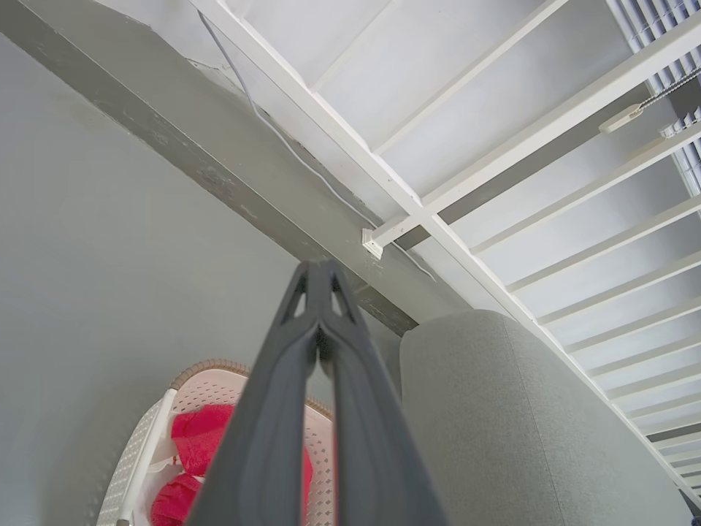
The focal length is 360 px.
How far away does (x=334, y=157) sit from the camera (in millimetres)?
1013

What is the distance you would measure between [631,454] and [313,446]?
1.859 ft

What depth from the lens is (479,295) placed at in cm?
132.1

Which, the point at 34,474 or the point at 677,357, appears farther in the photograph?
the point at 677,357

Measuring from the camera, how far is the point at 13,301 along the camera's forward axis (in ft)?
1.204

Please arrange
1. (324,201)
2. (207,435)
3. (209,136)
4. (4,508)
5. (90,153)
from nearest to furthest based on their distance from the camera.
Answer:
(4,508), (207,435), (90,153), (209,136), (324,201)

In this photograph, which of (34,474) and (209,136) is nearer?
(34,474)

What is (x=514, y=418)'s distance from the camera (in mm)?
550

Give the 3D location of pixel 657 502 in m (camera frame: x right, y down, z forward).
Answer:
(0.487, 0.380, 0.605)

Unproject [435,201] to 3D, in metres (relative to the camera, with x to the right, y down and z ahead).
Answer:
(0.194, -0.142, 0.856)

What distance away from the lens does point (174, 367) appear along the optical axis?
48.3 cm

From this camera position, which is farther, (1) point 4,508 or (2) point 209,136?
(2) point 209,136

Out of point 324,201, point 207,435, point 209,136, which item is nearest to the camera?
point 207,435

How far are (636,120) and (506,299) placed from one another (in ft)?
1.683

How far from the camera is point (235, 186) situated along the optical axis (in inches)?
27.22

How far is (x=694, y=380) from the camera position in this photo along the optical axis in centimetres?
121.5

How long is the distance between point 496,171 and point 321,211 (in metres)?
0.390

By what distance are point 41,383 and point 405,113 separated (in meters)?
0.940

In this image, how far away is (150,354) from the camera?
1.529 feet

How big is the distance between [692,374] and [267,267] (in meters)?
1.355

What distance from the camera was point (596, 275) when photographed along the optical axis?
1.102 meters

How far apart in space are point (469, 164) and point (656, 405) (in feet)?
3.572

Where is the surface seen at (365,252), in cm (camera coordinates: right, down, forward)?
(3.6, -2.8, 92.5)
